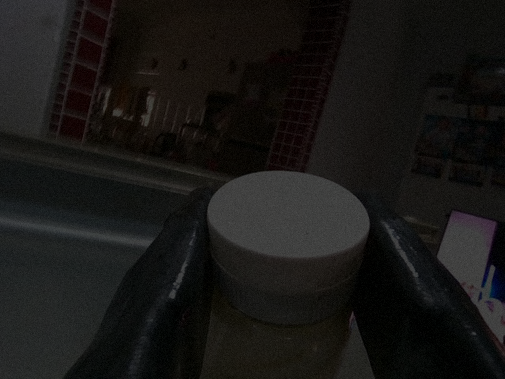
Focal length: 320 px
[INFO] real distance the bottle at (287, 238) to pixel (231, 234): 11 millimeters.
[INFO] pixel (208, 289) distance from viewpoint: 69 millimeters.
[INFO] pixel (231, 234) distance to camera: 65 millimeters.
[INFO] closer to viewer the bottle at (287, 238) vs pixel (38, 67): The bottle at (287, 238).
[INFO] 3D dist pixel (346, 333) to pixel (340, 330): 5 millimeters.
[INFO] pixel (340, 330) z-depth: 76 millimeters.
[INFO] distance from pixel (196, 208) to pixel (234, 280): 20 millimeters.
